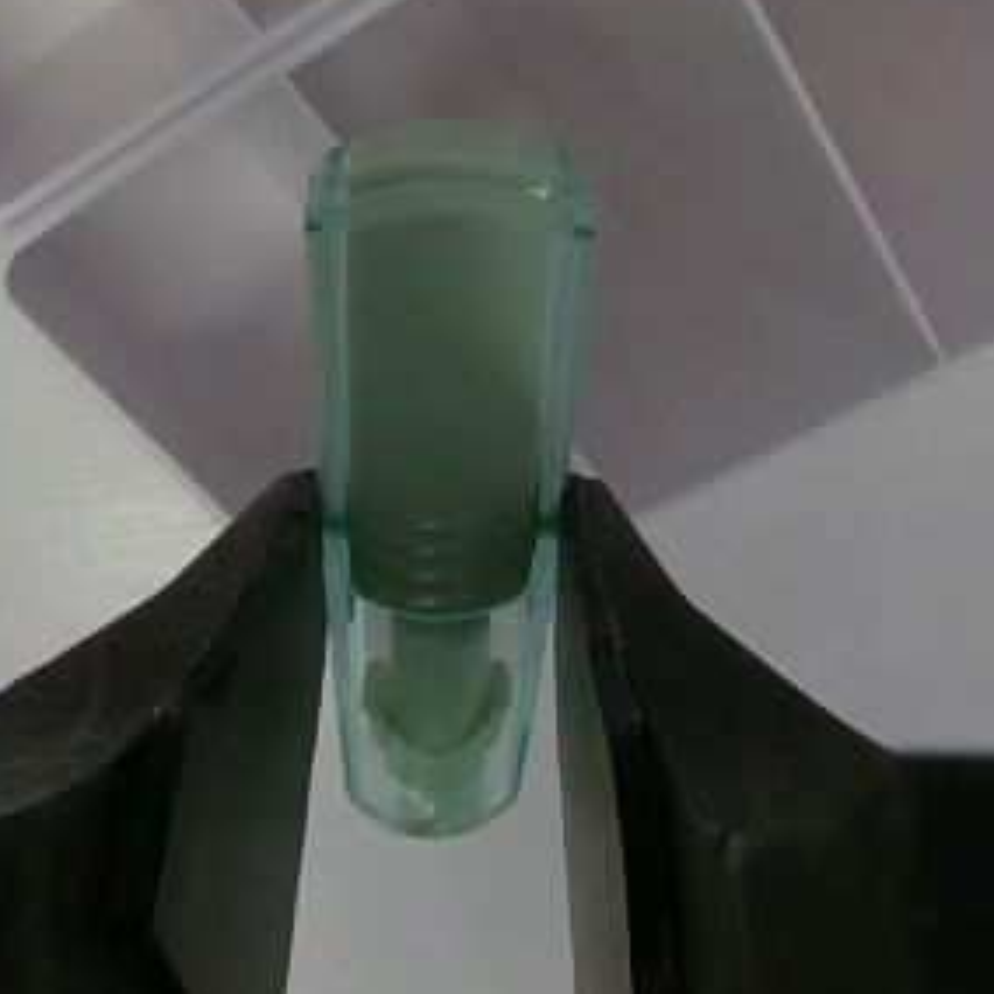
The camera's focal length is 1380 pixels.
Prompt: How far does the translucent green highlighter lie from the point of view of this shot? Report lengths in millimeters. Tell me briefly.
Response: It's about 129 mm away.

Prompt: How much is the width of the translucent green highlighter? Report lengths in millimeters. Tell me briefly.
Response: Roughly 25 mm.

